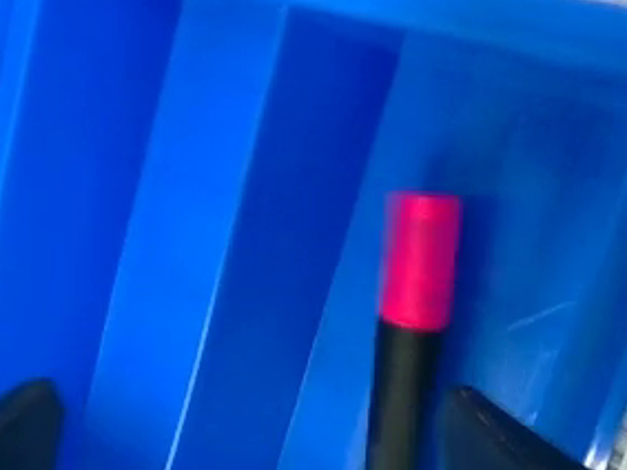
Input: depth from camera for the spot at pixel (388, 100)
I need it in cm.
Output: 24.7 cm
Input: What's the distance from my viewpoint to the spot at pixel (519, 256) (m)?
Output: 0.228 m
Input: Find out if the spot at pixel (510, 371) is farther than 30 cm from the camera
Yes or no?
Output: No
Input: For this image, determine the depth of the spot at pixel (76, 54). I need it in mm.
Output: 257 mm
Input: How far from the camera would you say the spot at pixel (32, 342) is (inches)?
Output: 11.0 in
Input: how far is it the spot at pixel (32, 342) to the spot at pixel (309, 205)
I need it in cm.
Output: 11.0 cm
